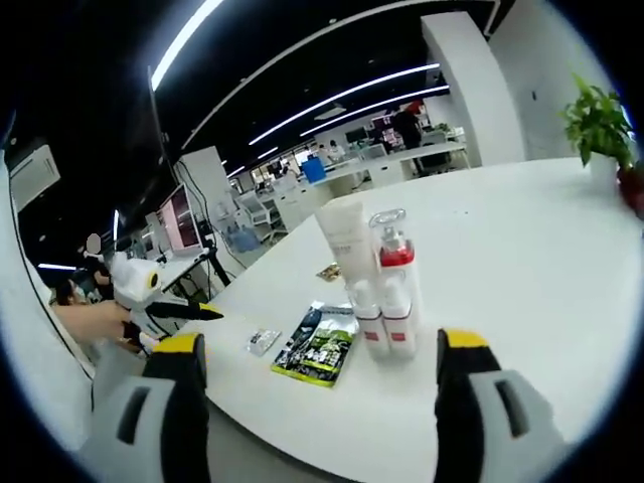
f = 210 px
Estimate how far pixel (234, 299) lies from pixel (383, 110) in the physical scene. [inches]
226.7 in
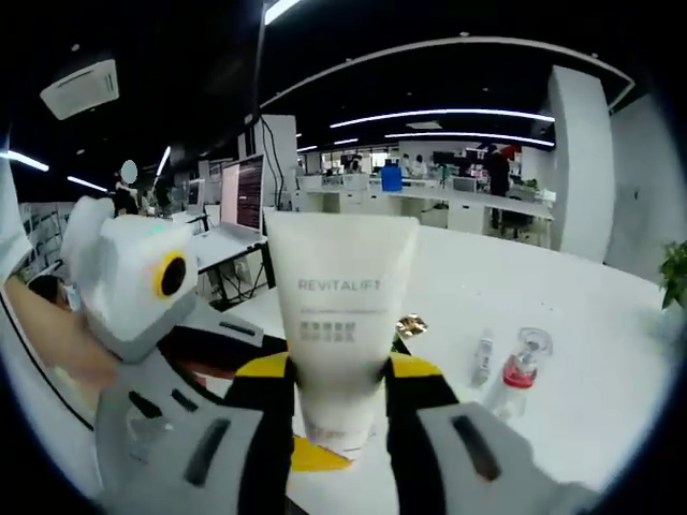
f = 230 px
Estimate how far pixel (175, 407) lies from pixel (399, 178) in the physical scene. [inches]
122.2 in
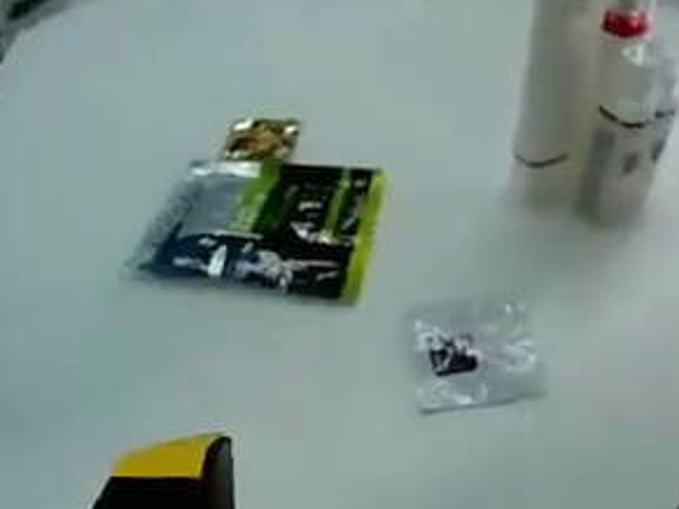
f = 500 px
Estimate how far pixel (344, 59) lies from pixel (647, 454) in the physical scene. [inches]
17.9 in
